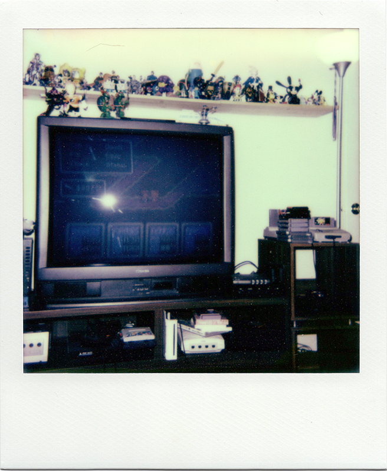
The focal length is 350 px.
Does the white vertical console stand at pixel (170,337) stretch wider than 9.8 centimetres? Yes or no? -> no
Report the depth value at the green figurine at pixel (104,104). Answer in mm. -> Roughly 1391 millimetres from the viewpoint.
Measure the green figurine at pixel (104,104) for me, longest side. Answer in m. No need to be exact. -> around 0.12 metres
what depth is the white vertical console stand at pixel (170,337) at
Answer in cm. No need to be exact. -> Maybe 122 centimetres.
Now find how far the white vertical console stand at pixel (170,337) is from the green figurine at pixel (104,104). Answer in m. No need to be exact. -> Close to 0.93 metres.
